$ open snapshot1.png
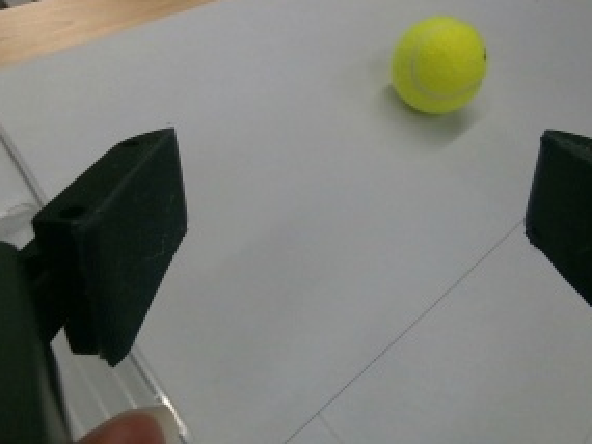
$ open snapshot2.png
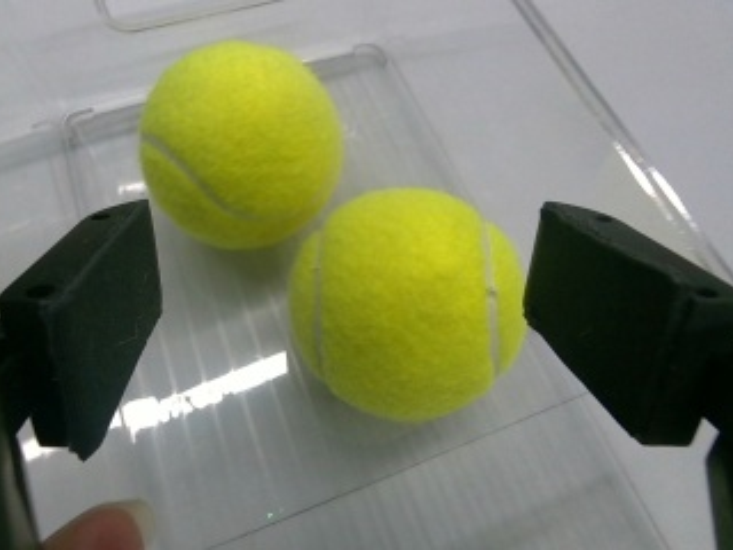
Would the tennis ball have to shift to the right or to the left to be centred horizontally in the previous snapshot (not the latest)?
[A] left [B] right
A
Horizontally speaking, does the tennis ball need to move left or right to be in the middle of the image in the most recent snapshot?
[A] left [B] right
B
